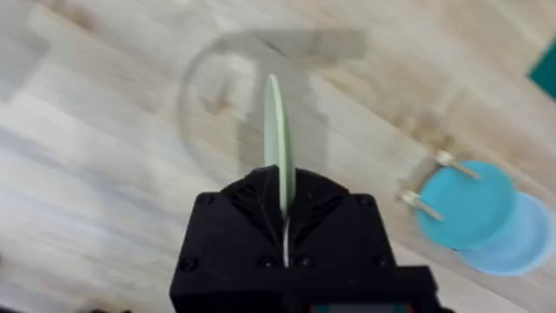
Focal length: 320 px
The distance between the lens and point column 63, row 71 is 342 mm.
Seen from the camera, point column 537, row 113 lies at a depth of 441 mm.
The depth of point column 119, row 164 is 379 mm.
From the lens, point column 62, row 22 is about 329 mm away.
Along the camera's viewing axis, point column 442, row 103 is 417 mm out.
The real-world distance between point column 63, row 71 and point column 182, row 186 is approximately 180 mm.
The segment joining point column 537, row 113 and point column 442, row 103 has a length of 147 mm.
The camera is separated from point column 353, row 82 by 391 mm.
